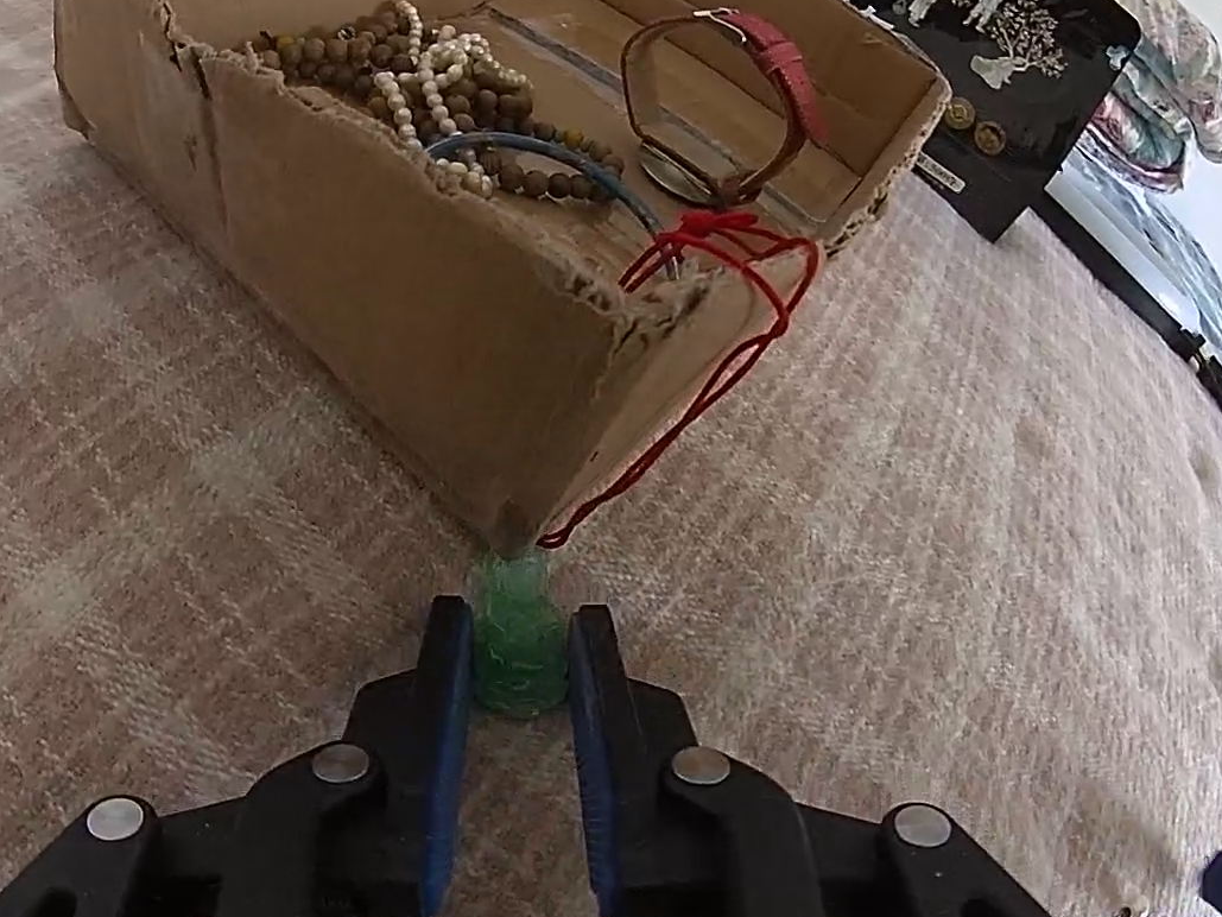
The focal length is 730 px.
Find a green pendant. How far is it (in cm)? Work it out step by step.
Location: (513, 650)
Endpoints: (517, 558), (523, 719)
Size in pixels = sqrt((523 - 517)^2 + (719 - 558)^2) = 161 px
Physical size ≈ 2.7 cm
Depth = focal length * physical size / size in pixels = 730 * 2.7 / 161 = 12.2 cm
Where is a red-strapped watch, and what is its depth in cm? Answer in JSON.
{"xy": [733, 95], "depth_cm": 27.2}
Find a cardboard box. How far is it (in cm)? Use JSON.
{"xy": [394, 285], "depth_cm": 9.5}
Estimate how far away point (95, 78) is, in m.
0.120
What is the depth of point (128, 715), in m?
0.092
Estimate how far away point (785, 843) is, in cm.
6.2
